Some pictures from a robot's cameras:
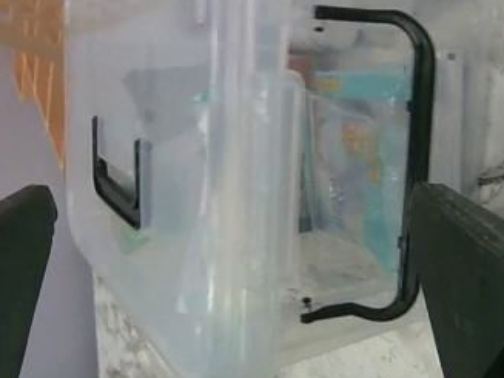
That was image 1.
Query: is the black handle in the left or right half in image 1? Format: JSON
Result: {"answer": "right"}
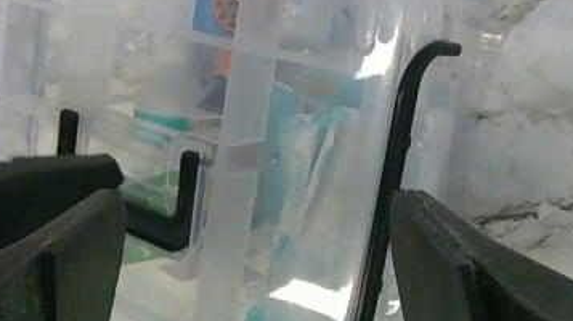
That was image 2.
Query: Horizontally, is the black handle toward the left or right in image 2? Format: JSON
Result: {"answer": "right"}
